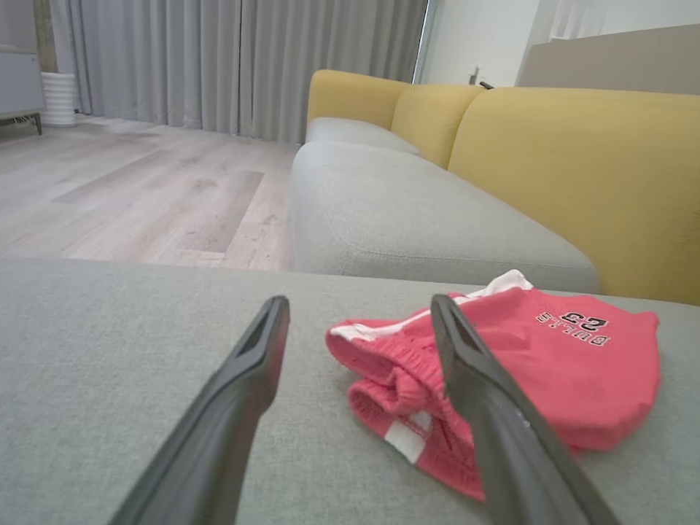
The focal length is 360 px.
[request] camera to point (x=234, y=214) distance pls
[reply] The depth is 5.1 ft.
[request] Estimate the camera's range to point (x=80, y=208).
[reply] I'd say 4.4 ft.
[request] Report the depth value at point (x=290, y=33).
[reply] Around 10.2 ft.
